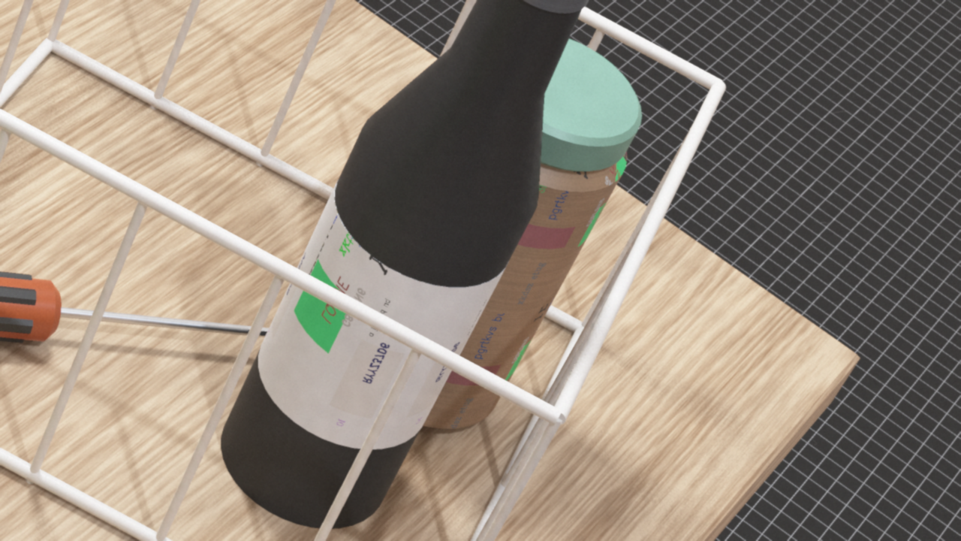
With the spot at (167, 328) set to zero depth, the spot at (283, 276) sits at -156 mm.
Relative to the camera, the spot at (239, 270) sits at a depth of 1026 mm.
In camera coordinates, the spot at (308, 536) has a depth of 941 mm.
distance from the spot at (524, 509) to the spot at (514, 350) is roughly 57 mm
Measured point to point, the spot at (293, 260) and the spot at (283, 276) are 210 mm apart.
